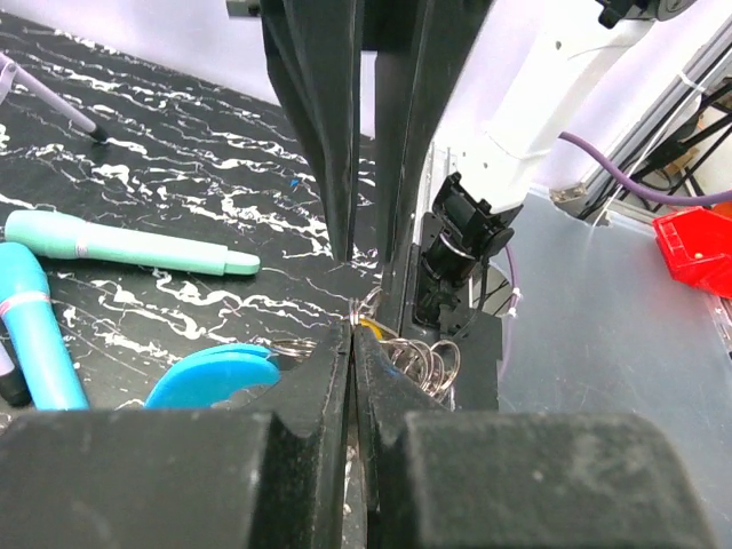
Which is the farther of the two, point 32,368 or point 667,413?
point 667,413

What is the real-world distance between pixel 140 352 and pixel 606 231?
0.741 m

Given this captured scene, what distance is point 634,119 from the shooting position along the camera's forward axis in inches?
26.81

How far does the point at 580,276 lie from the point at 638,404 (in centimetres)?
20.2

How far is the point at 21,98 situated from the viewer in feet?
1.878

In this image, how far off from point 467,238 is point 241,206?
27.9 centimetres

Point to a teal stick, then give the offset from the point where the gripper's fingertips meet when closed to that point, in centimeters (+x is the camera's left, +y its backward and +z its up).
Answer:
(126, 244), offset (22.8, -29.3, 5.2)

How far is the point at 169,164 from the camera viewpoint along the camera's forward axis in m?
0.573

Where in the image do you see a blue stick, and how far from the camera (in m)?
[40,337], 0.361 m

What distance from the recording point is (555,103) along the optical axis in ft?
1.217

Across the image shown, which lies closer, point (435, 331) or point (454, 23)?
point (454, 23)

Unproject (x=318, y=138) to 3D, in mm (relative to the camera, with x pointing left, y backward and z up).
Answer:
(13, -148, 46)

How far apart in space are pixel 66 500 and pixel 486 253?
0.500m

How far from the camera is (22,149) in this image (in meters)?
0.521

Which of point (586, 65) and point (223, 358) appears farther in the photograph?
point (586, 65)

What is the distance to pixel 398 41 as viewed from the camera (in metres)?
0.123

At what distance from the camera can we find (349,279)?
1.764ft

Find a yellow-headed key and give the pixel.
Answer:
[373, 328]

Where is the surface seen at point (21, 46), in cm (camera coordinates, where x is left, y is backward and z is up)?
(48.5, -63.9, 33.4)

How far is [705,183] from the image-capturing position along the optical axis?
2352 millimetres
